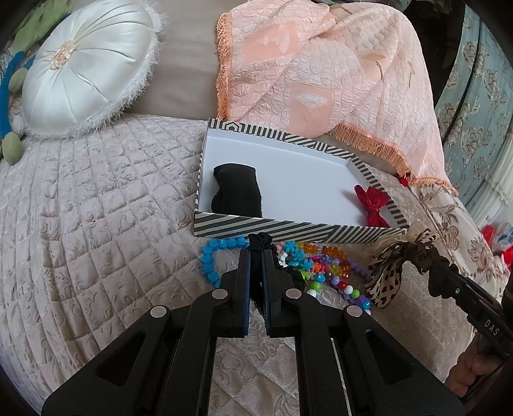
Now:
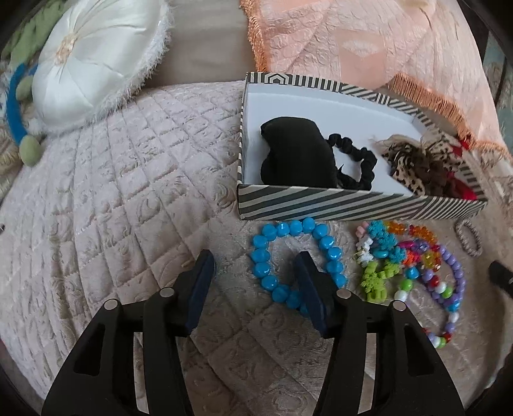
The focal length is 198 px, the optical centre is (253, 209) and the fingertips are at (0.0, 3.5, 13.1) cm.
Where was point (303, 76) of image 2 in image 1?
[254, 125]
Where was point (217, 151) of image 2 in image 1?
[179, 185]
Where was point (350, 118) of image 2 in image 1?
[289, 162]
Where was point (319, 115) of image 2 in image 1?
[262, 160]
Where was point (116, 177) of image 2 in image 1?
[98, 194]
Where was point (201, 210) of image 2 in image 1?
[166, 227]
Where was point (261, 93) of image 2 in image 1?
[218, 137]
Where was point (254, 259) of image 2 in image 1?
[203, 261]
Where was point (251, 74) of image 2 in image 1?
[211, 121]
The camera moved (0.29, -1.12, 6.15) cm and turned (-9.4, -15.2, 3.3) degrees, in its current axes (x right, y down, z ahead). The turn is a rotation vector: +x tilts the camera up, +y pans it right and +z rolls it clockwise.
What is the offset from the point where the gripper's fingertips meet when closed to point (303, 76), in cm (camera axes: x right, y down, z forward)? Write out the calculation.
In image 1: (254, 125)
Lens distortion: too large to triangulate
Depth: about 23.7 cm
Right of the camera: about 7.4 cm
Down from the camera: about -19.8 cm
Offset = (right, down, depth) - fingertips = (7.4, -19.8, 23.7) - (0.0, 3.5, 13.1) = (7.4, -23.3, 10.6) cm
Would the fingertips close on that exact spot? no
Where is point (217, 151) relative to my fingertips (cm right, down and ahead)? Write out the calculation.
In image 1: (179, 185)
Lens distortion: too large to triangulate
Depth: about 18.5 cm
Right of the camera: about -3.5 cm
Down from the camera: about -5.7 cm
Offset = (right, down, depth) - fingertips = (-3.5, -5.7, 18.5) - (0.0, 3.5, 13.1) = (-3.5, -9.2, 5.4) cm
Would the fingertips close on that exact spot? no
